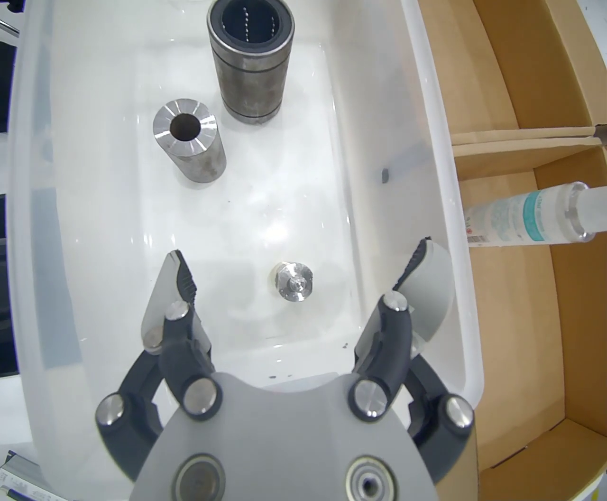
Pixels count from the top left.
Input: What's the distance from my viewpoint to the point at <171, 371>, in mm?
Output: 66 mm, roughly.
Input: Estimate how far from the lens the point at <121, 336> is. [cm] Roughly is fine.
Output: About 17 cm.
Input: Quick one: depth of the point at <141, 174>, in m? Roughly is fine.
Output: It's roughly 0.17 m from the lens.
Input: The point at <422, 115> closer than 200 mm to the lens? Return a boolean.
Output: True
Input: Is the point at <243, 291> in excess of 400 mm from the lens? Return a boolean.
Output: False
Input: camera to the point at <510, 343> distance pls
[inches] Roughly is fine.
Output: 9 in, roughly.
